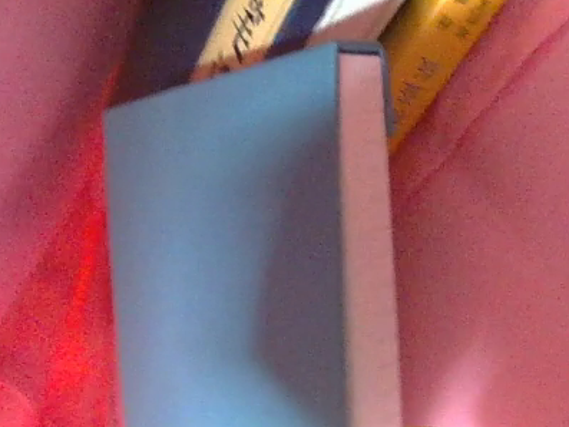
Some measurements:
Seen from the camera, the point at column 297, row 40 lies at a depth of 122 mm.
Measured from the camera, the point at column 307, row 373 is 98 mm away.
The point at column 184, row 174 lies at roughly 127 mm from the camera.
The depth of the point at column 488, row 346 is 115 mm.
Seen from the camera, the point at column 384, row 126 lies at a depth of 98 mm.
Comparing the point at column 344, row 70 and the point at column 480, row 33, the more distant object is the point at column 480, row 33.
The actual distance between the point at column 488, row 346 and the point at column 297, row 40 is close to 74 mm.
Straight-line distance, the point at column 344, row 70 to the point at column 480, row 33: 42 mm.
